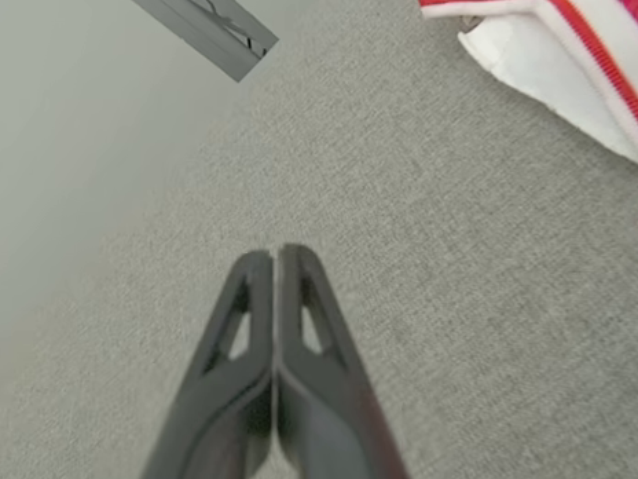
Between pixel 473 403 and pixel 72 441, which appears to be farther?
pixel 72 441

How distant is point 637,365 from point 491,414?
0.035 m

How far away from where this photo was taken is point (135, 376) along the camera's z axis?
289mm

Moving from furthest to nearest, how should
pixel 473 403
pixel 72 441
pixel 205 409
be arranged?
pixel 72 441 > pixel 473 403 > pixel 205 409

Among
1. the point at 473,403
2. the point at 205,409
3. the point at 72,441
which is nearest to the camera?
the point at 205,409

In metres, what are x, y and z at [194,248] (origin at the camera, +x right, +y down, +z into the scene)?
(-0.059, 0.003, 0.314)

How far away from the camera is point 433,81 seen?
25.2cm

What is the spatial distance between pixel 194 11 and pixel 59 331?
405 millimetres

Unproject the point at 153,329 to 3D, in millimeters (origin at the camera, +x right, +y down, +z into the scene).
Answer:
(-75, 40, 301)

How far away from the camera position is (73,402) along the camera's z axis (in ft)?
1.059

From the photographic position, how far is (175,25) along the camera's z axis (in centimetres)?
68.0

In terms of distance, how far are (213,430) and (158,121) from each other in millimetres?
695

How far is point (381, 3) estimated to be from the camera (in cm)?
31.6

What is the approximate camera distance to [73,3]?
2.115ft

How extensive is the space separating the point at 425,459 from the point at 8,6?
0.629 meters

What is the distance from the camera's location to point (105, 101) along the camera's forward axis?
704 millimetres

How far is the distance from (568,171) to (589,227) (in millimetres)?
20

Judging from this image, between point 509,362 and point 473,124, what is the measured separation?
0.086 m

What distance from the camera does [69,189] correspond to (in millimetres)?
748

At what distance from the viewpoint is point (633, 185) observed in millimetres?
175

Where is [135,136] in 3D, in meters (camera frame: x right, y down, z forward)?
(-0.205, -0.115, 0.734)

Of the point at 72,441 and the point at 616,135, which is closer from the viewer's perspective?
the point at 616,135
